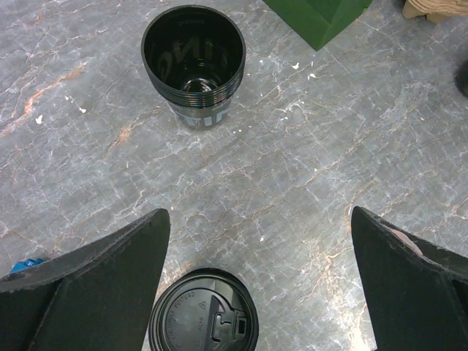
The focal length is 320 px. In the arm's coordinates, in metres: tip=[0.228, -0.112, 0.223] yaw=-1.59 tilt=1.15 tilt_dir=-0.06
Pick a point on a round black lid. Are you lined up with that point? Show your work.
Round black lid: pixel (202, 316)
Where the gripper would land, going straight down: (241, 243)
Error right in the picture ≈ -0.035 m
Error up in the picture ≈ -0.067 m
Picture right, in the arm's axes = (cos(yaw), sin(yaw)) = (cos(-1.59), sin(-1.59)) = (-0.019, -1.000)
Picture up, in the arm's axes = (-sin(yaw), cos(yaw)) = (1.000, -0.019)
Move = error right * picture right + error up * picture up = -0.035 * (-0.019, -1.000) + (-0.067) * (1.000, -0.019) = (-0.066, 0.036) m
Target = tip + move = (0.228, -0.112) + (-0.066, 0.036) = (0.162, -0.076) m
Distance to move = sqrt((-0.066)^2 + 0.036^2) = 0.075 m
Lined up (within 0.02 m)? 0.075 >= 0.02, so no
